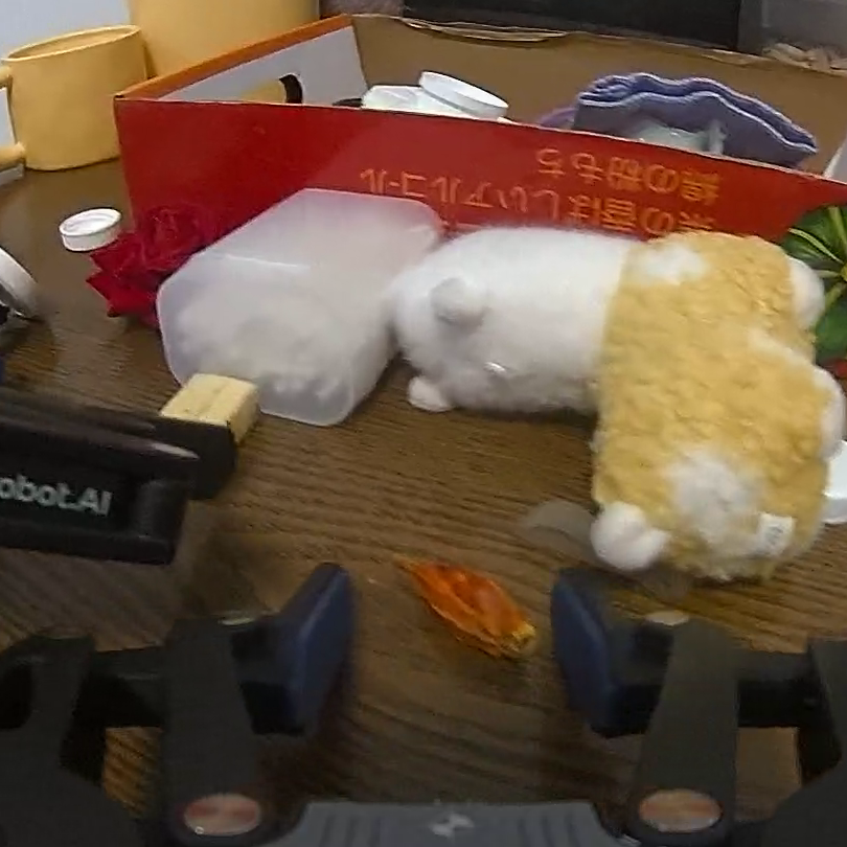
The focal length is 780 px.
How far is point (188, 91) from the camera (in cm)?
32.5
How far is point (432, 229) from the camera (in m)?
0.257
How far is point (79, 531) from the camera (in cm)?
10.6
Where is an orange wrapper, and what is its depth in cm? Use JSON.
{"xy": [471, 604], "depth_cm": 16.1}
